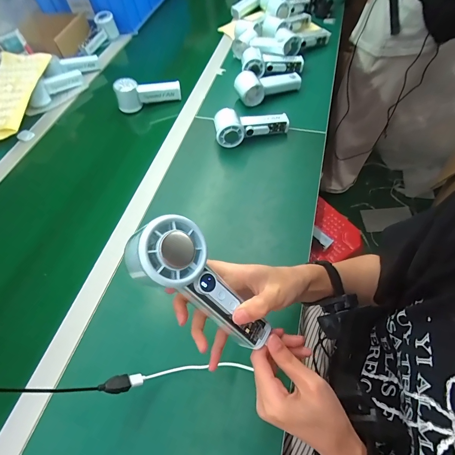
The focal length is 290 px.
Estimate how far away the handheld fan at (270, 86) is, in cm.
66.2
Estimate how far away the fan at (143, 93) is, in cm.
69.2
